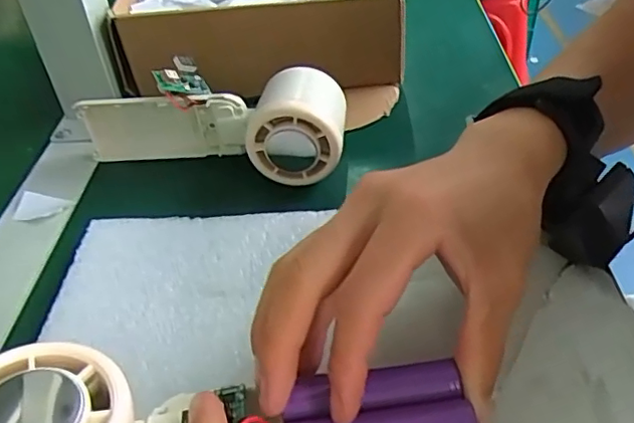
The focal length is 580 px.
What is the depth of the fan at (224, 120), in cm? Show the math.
Edges: (95, 157), (345, 116)
Real size ≈ 15.8 cm
Size in the image = √((345 - 95)² + (157 - 116)²) = 253 px
Distance from the camera = focal length × real size / size in the image = 580 × 15.8 / 253 = 36.2 cm
